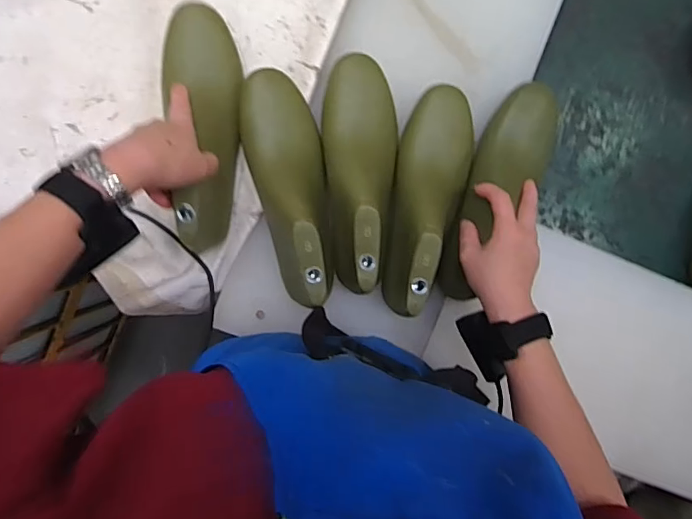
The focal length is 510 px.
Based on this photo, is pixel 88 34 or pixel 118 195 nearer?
pixel 118 195

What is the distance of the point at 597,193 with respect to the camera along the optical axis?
26.04 inches

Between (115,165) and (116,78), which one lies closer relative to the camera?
(115,165)

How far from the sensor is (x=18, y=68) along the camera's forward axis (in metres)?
0.543

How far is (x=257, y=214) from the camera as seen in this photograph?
0.566m

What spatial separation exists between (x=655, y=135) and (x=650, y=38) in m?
0.125

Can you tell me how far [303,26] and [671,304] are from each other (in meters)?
0.580

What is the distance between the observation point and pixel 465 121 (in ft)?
1.843

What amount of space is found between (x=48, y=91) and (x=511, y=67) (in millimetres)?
511

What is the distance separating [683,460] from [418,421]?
59.5 cm

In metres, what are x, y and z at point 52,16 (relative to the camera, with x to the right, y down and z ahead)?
(-0.311, -0.258, 0.545)

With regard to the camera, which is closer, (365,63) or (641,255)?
(365,63)

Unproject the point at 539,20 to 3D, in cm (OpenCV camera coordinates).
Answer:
(22.4, -27.7, 59.5)

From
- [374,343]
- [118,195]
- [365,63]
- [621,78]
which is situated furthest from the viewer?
[621,78]

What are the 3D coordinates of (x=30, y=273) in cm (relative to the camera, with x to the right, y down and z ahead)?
(-20.9, 0.9, 34.0)

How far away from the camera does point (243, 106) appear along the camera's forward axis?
53.4 cm

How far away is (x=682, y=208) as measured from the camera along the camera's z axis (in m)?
0.676

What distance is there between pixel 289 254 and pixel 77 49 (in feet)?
1.046

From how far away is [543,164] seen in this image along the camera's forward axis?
572 millimetres

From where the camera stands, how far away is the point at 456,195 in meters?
0.553

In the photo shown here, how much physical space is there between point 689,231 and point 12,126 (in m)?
0.821

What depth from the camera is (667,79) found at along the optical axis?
2.198 feet

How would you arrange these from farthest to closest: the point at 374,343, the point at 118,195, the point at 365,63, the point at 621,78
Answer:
the point at 621,78 → the point at 365,63 → the point at 374,343 → the point at 118,195
